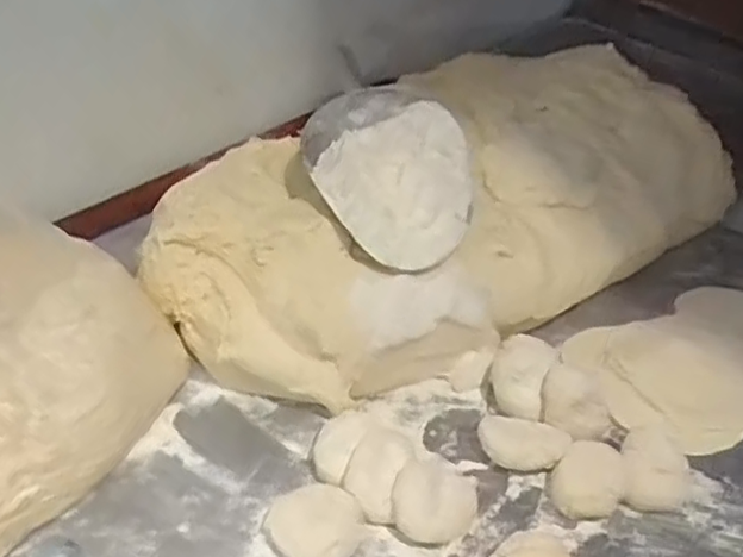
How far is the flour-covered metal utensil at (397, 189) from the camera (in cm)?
69.3
